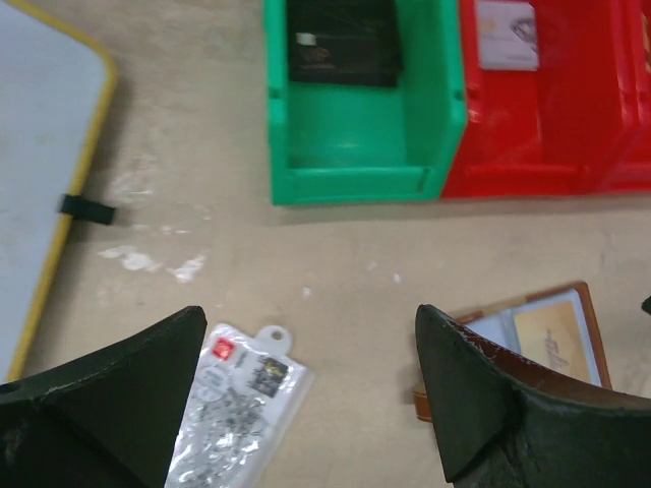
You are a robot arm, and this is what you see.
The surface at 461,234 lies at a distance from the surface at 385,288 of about 7.8 cm.
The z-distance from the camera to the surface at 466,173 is 27.4 cm.
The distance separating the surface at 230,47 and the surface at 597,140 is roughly 27.9 cm.
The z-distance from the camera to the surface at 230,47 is 29.9 cm.
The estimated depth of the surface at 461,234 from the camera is 32.1 cm.
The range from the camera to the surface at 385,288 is 30.8 cm.
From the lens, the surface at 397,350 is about 30.7 cm away.
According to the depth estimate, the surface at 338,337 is 30.0 cm from the camera.
